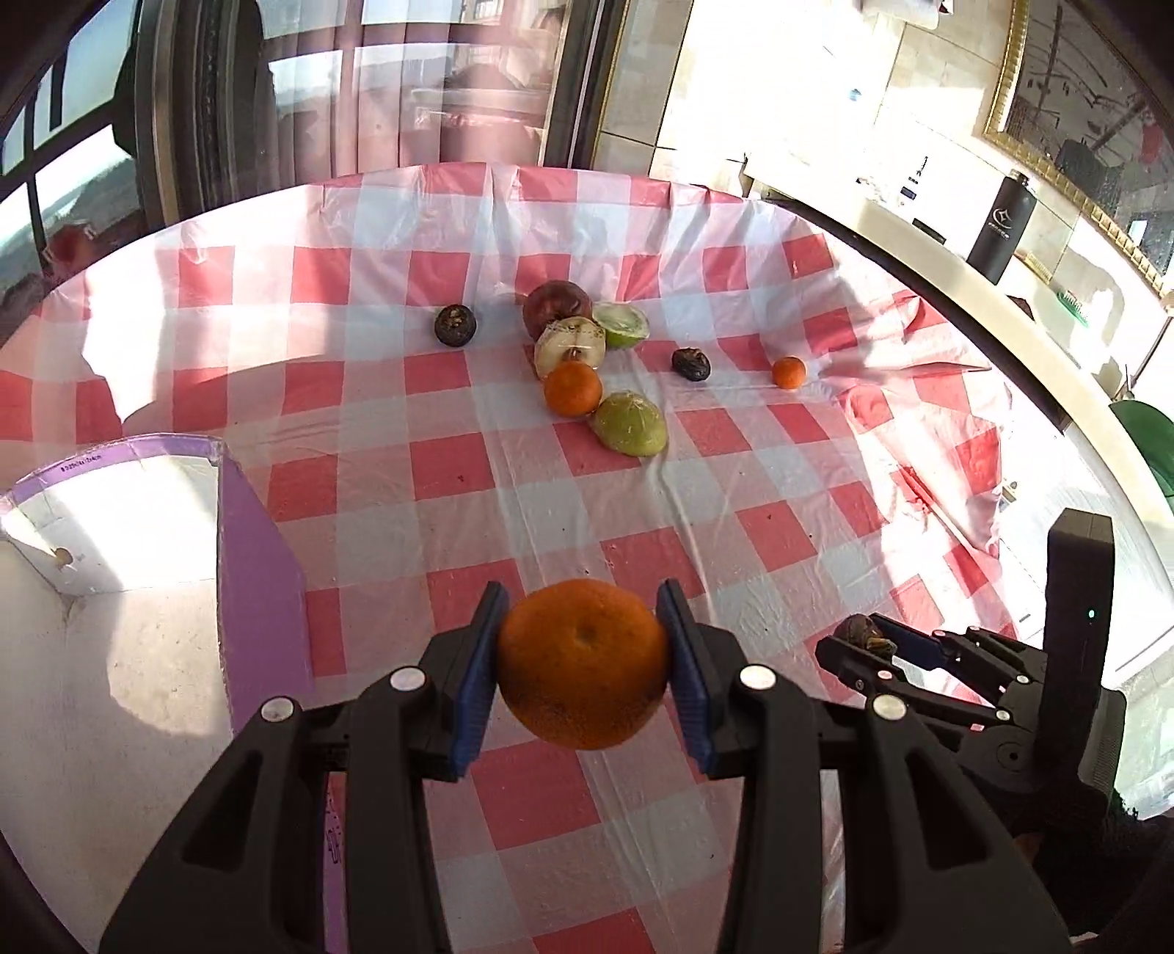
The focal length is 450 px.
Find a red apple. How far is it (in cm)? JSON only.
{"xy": [556, 303], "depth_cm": 38.3}
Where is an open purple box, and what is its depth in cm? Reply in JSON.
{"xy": [254, 558], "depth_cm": 15.8}
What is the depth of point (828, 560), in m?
0.322
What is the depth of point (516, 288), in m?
0.419
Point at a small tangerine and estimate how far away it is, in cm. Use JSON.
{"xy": [789, 373], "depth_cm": 44.7}
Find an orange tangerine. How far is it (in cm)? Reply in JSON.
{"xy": [584, 665], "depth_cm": 8.7}
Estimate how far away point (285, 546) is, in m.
0.213
